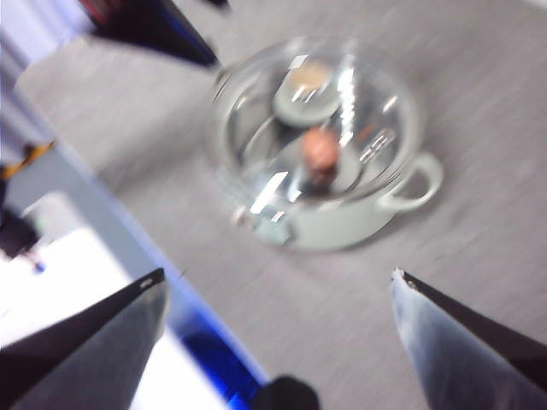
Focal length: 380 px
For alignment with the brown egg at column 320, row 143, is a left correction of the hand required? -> no
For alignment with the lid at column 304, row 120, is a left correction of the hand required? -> no
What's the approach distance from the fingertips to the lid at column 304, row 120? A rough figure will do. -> That'd be 11 inches.
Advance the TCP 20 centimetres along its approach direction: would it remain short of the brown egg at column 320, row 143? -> yes
